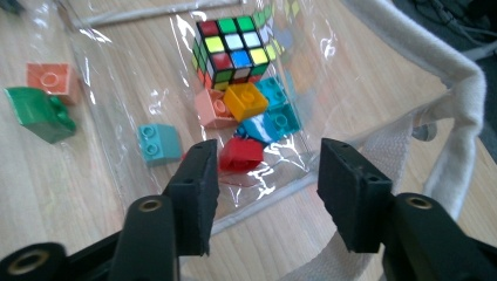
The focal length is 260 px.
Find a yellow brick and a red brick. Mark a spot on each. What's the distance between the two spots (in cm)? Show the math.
Yellow brick: at (246, 98), depth: about 24.5 cm
Red brick: at (243, 156), depth: about 22.9 cm
Gap across the image: about 5.4 cm
Depth gap = 24.5 - 22.9 = 1.6 cm
Straight-line distance = sqrt(gap across the image^2 + depth gap^2) = sqrt(5.4^2 + 1.6^2) = 5.6 cm
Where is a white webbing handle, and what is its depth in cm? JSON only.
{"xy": [463, 105], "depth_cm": 8.1}
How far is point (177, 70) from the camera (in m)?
0.273
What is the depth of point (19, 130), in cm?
21.9
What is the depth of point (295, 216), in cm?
26.1
